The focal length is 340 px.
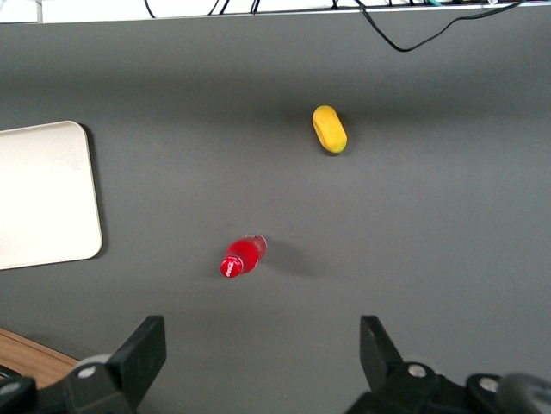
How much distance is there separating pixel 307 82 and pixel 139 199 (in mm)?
388

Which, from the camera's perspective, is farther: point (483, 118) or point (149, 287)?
point (149, 287)

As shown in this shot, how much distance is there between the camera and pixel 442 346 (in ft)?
2.08

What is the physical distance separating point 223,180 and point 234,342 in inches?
12.34

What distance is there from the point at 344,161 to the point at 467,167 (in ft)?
0.71

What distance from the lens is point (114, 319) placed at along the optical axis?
0.68m

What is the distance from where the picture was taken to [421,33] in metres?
0.61

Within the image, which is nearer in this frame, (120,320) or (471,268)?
(471,268)

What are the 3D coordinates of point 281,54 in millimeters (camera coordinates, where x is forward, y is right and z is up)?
(628, 1, 274)

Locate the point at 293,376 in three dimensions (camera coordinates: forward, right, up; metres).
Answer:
(0.659, 0.024, -0.330)

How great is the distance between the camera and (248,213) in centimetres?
64.3

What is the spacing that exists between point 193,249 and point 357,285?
12.50 inches

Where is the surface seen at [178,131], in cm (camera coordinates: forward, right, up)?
(64.7, -19.3, 13.8)

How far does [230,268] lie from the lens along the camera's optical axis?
0.47 m

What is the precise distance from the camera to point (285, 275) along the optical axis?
2.107 feet

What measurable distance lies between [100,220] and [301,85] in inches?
18.20

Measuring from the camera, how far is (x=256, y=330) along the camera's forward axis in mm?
655

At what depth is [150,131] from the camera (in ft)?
2.14

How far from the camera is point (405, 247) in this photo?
2.046 feet

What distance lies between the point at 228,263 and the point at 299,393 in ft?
1.16
